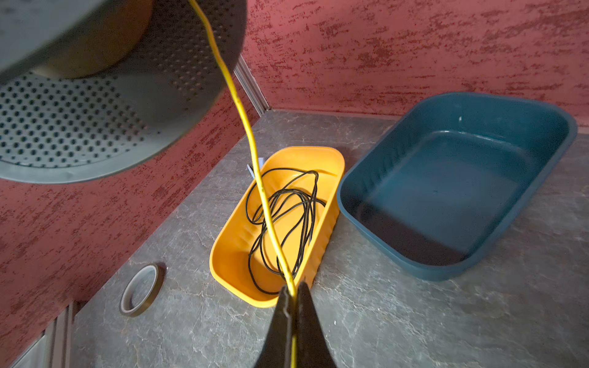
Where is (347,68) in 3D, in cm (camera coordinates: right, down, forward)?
(11.9, -22.0, 44.0)

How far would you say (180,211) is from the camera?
558 millimetres

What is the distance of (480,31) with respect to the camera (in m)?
0.274

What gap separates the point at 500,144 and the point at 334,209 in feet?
0.804

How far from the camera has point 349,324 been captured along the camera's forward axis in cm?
24.5

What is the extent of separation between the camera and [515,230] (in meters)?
0.231

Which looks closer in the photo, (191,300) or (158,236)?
(191,300)

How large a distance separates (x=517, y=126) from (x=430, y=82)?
142mm

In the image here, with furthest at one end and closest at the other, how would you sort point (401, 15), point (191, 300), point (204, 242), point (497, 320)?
1. point (204, 242)
2. point (191, 300)
3. point (401, 15)
4. point (497, 320)

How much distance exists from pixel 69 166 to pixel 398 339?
12.03 inches

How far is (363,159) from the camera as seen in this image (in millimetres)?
302

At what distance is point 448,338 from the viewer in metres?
0.204

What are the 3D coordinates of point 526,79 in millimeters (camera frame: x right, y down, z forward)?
(320, -126, 281)

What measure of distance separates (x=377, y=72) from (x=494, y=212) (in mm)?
289

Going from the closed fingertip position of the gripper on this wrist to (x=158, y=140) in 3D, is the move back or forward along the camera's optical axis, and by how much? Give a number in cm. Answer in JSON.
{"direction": "forward", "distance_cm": 2.2}

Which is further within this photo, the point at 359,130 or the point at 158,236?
the point at 158,236

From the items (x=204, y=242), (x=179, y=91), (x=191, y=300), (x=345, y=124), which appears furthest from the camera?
(x=345, y=124)

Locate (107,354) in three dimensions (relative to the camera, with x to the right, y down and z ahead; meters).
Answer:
(-0.330, 0.296, 0.373)

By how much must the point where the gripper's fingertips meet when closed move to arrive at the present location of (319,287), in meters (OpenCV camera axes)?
(0.040, 0.090, 0.191)

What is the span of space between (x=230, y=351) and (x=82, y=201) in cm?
48.9

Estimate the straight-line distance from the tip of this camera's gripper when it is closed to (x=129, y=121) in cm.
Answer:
12.2

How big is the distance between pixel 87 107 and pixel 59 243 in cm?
58.8

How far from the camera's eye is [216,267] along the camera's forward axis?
30.6 cm

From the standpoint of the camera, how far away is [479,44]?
0.930 ft

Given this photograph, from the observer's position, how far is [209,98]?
12.0 centimetres

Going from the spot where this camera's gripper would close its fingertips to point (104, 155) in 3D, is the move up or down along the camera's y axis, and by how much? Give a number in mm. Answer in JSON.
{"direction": "up", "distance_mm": 62}

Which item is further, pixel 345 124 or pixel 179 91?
pixel 345 124
